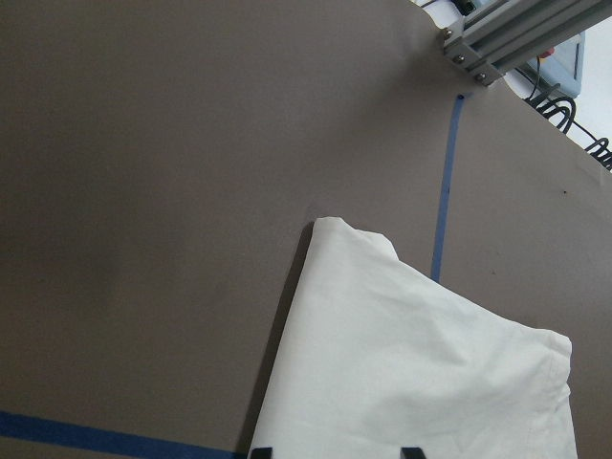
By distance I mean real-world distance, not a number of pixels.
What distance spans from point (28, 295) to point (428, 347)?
27.1 centimetres

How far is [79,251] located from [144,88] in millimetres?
104

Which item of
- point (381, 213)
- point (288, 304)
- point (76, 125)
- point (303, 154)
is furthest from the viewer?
point (381, 213)

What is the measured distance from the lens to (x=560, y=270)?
47.0 cm

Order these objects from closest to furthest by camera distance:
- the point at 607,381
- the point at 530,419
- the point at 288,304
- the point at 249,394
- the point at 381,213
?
1. the point at 249,394
2. the point at 288,304
3. the point at 381,213
4. the point at 530,419
5. the point at 607,381

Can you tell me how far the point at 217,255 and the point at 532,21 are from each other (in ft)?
1.077

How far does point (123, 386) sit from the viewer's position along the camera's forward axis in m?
0.228

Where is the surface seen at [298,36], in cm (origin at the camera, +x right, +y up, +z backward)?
(-0.6, 14.9, -33.9)

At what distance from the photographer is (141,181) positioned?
25.4 cm

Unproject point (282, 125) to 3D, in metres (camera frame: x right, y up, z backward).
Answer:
(-0.017, 0.075, -0.314)

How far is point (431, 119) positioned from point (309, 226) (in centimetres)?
17.7

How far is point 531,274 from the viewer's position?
0.438 m

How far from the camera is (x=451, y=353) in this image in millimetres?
358

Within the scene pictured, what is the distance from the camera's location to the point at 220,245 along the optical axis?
0.890 feet

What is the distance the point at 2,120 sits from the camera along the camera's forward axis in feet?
0.730

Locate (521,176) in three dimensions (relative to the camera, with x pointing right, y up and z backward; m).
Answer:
(0.225, 0.058, -0.465)

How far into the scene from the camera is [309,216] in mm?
311

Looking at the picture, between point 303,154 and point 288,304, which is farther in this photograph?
point 303,154

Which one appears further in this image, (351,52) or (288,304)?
(351,52)

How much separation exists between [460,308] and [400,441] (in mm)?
121

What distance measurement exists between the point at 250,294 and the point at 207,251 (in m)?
0.037

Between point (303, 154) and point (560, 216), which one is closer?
point (303, 154)

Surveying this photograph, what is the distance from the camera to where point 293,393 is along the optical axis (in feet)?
0.899
